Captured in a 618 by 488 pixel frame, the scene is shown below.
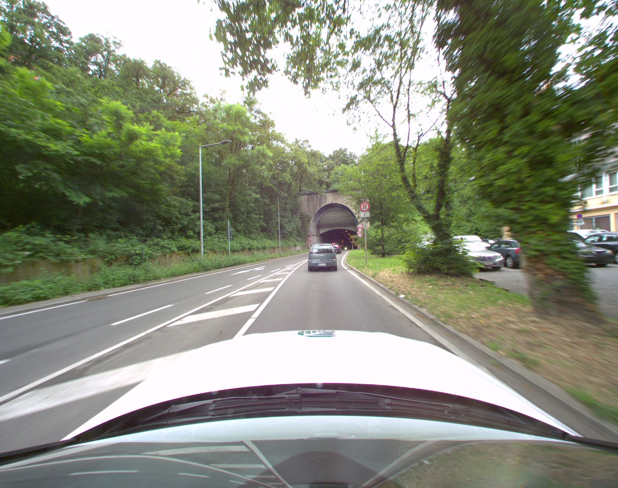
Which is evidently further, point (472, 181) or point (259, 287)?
point (259, 287)

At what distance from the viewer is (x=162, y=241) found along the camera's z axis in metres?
13.5

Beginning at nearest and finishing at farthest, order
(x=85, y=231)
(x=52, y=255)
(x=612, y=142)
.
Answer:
(x=612, y=142) → (x=52, y=255) → (x=85, y=231)

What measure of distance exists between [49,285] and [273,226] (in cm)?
2439

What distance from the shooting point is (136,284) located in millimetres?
9886

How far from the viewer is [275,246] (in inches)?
1220

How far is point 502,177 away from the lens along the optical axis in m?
3.41

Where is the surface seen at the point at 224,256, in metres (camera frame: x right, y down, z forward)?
(-7.24, 1.07, 18.77)

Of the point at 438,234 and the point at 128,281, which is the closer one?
the point at 438,234

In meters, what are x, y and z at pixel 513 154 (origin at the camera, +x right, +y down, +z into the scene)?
(2.78, -1.20, 3.21)

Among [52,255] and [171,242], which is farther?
[171,242]

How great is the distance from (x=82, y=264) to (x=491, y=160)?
42.9 ft

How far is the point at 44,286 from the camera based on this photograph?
23.7 ft

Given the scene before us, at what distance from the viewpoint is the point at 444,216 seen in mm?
8618

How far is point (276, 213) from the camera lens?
111ft

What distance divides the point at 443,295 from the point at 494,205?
2555 mm

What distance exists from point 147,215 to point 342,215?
44.6m

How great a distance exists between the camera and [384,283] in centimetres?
789

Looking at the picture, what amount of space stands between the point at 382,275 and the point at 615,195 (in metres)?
28.0

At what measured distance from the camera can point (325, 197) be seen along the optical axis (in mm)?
50824

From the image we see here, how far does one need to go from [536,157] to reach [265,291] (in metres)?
7.15

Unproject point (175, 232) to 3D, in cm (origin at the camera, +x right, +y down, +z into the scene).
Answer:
(-943, -70, 1584)

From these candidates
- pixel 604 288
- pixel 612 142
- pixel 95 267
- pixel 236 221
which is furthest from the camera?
pixel 236 221
